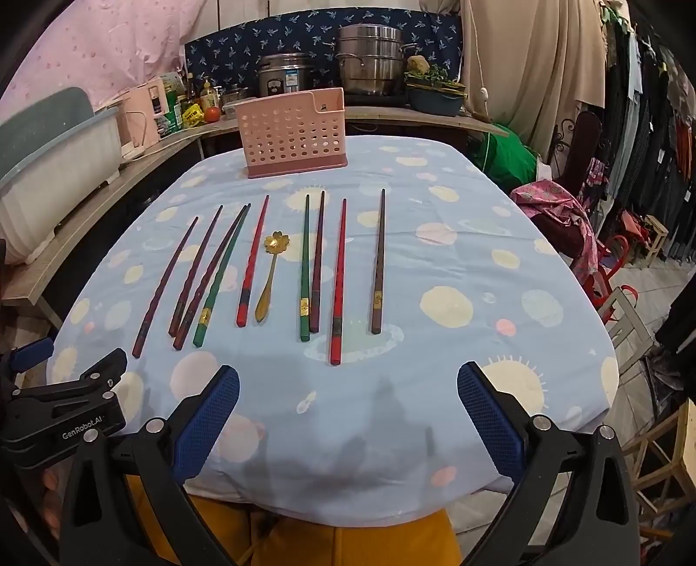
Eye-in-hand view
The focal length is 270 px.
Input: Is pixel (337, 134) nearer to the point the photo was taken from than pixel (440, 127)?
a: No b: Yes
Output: b: Yes
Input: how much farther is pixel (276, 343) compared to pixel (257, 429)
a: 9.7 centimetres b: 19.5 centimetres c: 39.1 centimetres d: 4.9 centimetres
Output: d: 4.9 centimetres
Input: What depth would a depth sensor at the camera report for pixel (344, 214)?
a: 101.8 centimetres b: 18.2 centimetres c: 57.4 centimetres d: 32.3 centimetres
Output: d: 32.3 centimetres
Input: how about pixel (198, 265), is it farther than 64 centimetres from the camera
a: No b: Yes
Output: a: No
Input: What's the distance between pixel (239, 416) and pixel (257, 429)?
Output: 1.7 centimetres
